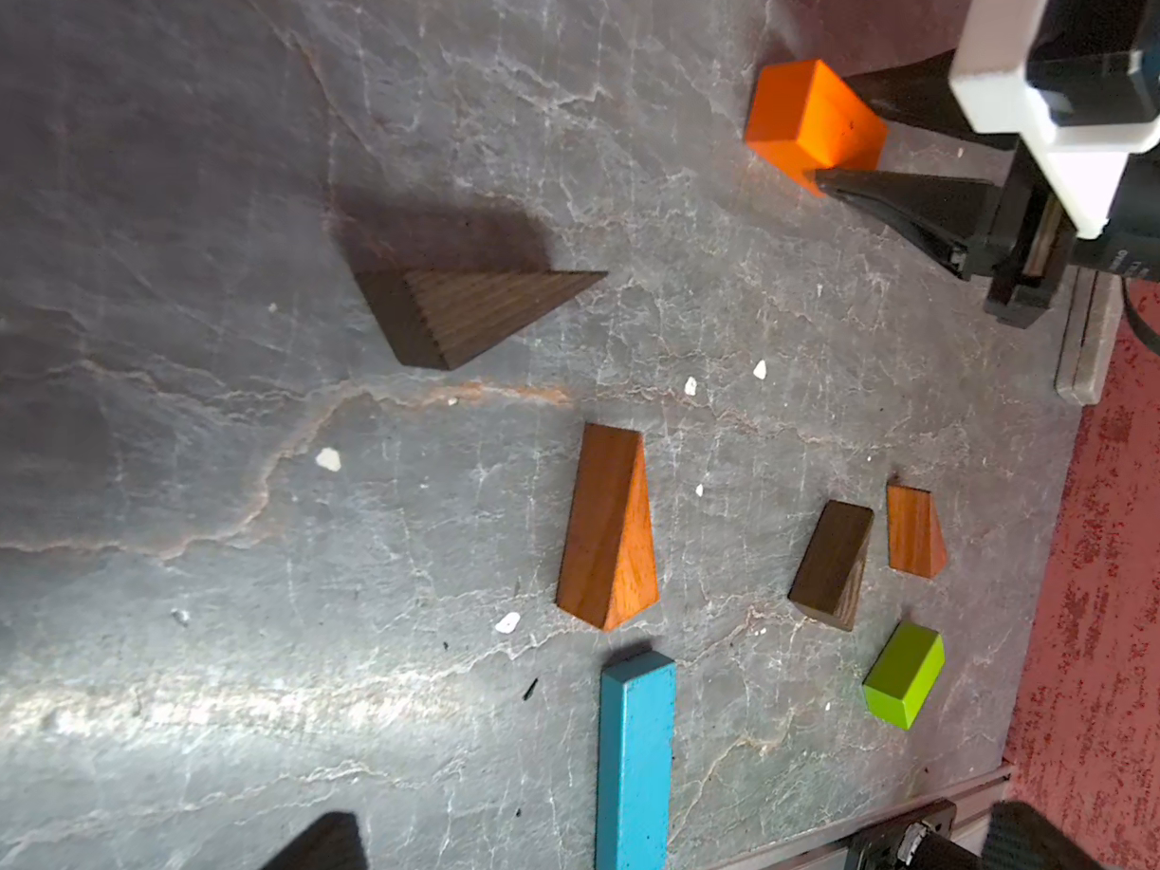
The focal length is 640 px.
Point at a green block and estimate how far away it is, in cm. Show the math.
Pixel: (912, 660)
Endpoints: (880, 717), (928, 629)
Size in the image = √((928 − 880)² + (717 − 629)²) = 100 px
Physical size ≈ 6.7 cm
Distance = focal length × physical size / size in the image = 640 × 6.7 / 100 = 42.9 cm
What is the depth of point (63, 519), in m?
0.14
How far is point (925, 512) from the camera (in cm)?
40.6
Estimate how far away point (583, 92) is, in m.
0.21
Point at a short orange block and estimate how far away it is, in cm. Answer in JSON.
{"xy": [811, 127], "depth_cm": 25.4}
